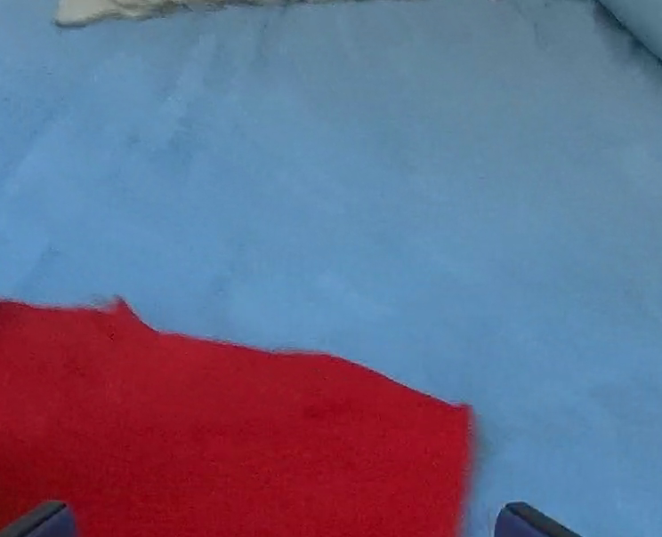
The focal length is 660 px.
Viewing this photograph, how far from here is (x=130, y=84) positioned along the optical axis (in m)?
0.789

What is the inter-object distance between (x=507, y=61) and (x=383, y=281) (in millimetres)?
475

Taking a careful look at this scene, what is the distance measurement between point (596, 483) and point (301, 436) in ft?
0.479

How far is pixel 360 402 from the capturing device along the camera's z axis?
0.329m

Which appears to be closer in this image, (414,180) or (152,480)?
(152,480)

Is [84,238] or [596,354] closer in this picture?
[596,354]

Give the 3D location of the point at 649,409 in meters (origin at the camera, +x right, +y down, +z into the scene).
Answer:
(0.171, 0.069, 0.318)

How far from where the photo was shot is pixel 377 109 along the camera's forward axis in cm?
66.0

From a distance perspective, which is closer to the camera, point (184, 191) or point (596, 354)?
point (596, 354)

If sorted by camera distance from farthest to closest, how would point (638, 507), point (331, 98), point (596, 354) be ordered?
point (331, 98)
point (596, 354)
point (638, 507)

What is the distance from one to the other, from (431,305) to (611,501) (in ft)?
0.549

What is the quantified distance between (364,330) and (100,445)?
16.3cm

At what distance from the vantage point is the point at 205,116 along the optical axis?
677 millimetres

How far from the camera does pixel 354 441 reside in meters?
0.310

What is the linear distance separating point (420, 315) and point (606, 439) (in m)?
0.136

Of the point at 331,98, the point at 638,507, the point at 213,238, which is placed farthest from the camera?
the point at 331,98

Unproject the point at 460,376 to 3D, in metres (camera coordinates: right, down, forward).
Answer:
(0.070, 0.057, 0.350)

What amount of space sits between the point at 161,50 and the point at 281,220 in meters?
0.521

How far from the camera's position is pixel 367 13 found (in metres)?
0.972

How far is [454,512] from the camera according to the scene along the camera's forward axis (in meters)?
0.275

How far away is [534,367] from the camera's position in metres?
0.352

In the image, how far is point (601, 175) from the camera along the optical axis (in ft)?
1.730

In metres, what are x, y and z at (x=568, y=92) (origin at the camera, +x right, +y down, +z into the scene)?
(0.261, -0.201, 0.685)
